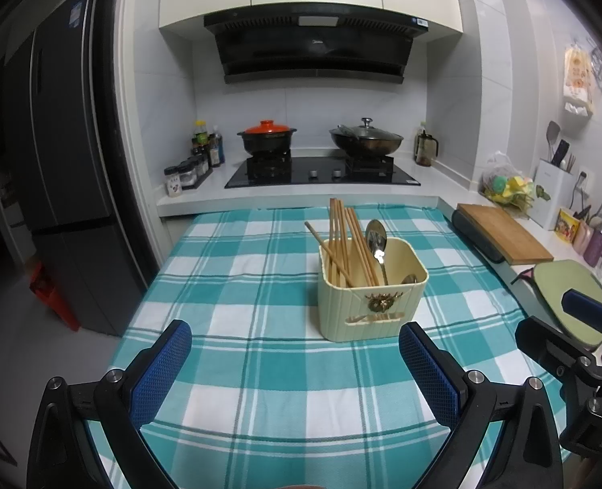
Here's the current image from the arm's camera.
Between the point at x=132, y=309 and the point at x=387, y=221, the one lying at greater depth is the point at x=132, y=309.
The point at x=208, y=351 and the point at x=138, y=197 sit about 24.1 inches from each other.
Taking depth into account, the point at x=271, y=86 and the point at x=441, y=146 are 35.7 inches apart.
In terms of distance to the camera, between the point at x=208, y=351 and the point at x=138, y=197 the larger belongs to the point at x=138, y=197.
The camera's distance to the point at x=398, y=447 comes out to 8.8 inches.
The point at x=441, y=146 is at a depth of 41.3 inches.
